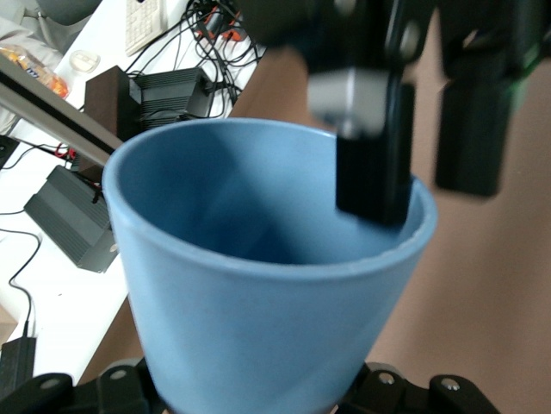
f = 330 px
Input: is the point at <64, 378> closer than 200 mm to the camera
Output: yes
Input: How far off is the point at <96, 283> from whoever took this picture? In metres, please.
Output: about 0.627 m
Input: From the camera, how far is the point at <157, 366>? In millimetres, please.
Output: about 91 mm
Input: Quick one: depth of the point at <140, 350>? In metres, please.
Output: about 0.532 m
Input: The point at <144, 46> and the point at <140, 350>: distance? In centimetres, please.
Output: about 74.2 cm
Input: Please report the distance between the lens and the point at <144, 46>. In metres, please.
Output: about 0.862 m
